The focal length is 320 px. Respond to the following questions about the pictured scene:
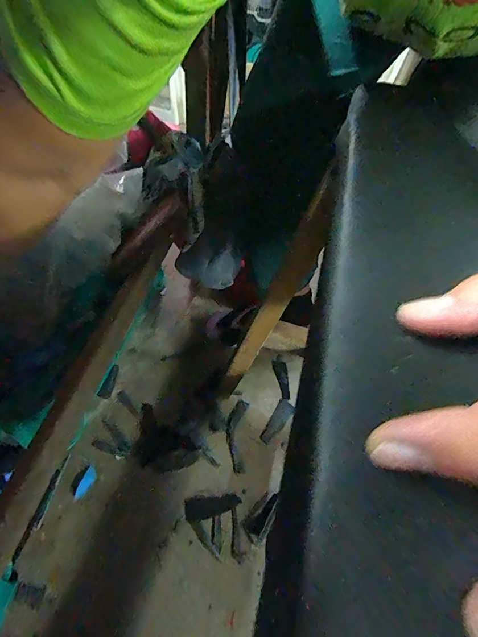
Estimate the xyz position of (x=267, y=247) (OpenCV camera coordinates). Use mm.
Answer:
(56, -138, 626)

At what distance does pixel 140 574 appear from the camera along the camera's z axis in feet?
1.522

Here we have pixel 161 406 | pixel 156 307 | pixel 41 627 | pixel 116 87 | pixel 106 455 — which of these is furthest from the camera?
pixel 156 307

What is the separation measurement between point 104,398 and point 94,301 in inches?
8.85

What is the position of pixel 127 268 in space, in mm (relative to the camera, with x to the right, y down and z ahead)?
(-180, -82, 521)

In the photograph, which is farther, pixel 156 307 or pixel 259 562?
pixel 156 307

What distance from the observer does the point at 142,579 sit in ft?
1.510

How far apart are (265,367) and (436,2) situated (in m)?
0.597

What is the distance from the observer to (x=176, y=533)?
502 mm

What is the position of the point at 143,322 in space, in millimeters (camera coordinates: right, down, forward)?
(-227, 10, 767)

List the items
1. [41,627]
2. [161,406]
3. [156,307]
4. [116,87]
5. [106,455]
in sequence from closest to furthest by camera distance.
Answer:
[116,87] < [41,627] < [106,455] < [161,406] < [156,307]

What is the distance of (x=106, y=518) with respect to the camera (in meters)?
0.502

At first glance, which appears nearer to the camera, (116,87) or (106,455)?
(116,87)

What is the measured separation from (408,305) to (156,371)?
626mm

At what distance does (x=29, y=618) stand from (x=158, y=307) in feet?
1.871

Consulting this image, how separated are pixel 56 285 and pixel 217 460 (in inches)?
15.61

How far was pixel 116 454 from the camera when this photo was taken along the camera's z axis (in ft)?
1.848

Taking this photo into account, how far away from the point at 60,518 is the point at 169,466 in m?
0.176

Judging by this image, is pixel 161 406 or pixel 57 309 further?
pixel 161 406

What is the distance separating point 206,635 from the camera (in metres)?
0.425

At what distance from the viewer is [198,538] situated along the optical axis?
0.499m

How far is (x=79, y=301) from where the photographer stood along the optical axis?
0.495m

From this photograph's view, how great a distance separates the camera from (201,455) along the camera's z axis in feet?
1.911
